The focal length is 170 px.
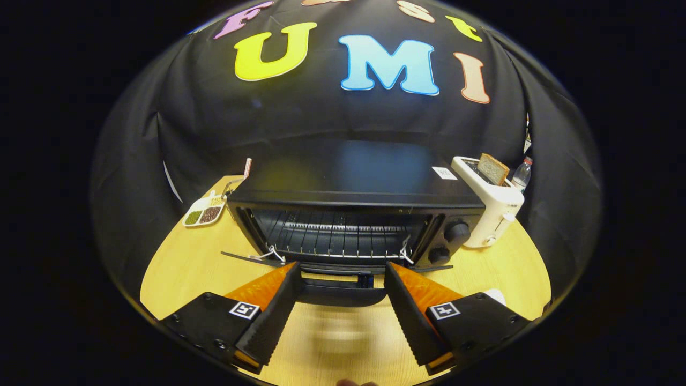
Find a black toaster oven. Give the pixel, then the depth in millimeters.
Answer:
(353,187), 190 millimeters

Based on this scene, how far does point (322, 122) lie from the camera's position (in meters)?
0.52

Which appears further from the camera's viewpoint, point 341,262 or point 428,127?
point 428,127

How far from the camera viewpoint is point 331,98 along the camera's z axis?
18.52 inches

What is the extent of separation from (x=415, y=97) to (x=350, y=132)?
0.28 meters

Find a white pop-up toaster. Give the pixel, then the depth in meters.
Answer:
(490, 206), 0.237 meters

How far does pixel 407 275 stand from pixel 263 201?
160 mm

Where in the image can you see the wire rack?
(337, 236)

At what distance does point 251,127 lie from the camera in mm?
499

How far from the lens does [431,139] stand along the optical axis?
561 millimetres

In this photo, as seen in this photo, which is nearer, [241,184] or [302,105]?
[241,184]

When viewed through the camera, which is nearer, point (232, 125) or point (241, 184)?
point (241, 184)

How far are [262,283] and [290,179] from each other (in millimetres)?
146

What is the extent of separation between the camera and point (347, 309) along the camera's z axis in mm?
216

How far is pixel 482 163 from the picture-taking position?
0.33 metres

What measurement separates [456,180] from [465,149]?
0.55 meters

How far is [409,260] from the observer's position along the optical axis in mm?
238

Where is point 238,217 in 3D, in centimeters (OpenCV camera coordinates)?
(-13.8, 3.2, 18.5)

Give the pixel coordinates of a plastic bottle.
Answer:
[521,174]

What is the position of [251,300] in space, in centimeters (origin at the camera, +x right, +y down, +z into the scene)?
(-5.8, 7.2, 7.2)

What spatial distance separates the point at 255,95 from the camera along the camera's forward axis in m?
0.43
